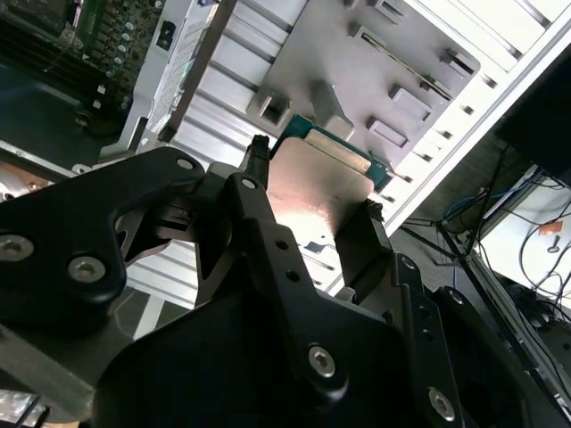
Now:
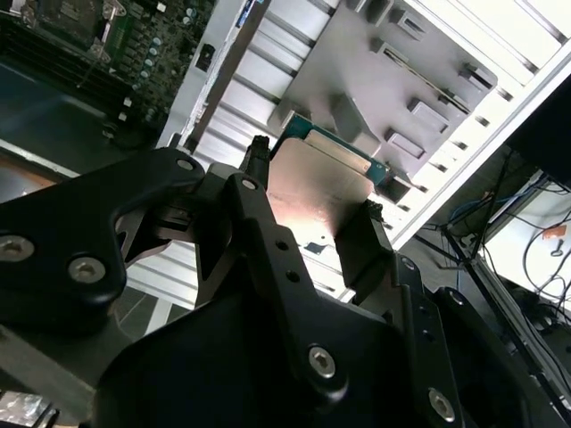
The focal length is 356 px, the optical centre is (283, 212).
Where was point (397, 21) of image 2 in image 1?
[374, 4]
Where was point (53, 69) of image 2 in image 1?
[25, 56]
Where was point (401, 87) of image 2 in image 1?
[381, 74]
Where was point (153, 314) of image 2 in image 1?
[145, 311]
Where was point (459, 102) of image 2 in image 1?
[440, 89]
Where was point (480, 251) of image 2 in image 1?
[475, 248]
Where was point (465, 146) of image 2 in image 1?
[449, 135]
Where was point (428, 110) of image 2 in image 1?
[410, 96]
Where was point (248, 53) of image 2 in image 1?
[224, 39]
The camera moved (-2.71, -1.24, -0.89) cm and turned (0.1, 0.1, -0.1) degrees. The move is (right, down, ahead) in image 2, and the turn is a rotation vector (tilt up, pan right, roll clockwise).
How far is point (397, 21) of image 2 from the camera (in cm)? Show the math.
In image 1: (374, 4)
Lens distortion: small
Corrected for the turn = (374, 4) rotated by (-0.1, -0.1, 0.1) degrees = (374, 5)
Shift in x = 374 - 397 = -23 px
Pixels from centre = 374 - 283 = 91 px
Depth = (focal length * move right - pixels from centre * move ahead) / shift = (356 * (-2.71) - 91 * (-0.89)) / (-23) = (-964.76 - (-80.99)) / (-23) = -883.77 / (-23) = 38.4 cm
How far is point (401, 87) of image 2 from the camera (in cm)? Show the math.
In image 1: (381, 74)
Lens distortion: small
Corrected for the turn = (381, 74) rotated by (-0.1, -0.1, 0.1) degrees = (381, 75)
Shift in x = 381 - 401 = -20 px
Pixels from centre = 381 - 283 = 98 px
Depth = (focal length * move right - pixels from centre * move ahead) / shift = (356 * (-2.71) - 98 * (-0.89)) / (-20) = (-964.76 - (-87.22)) / (-20) = -877.54 / (-20) = 43.9 cm
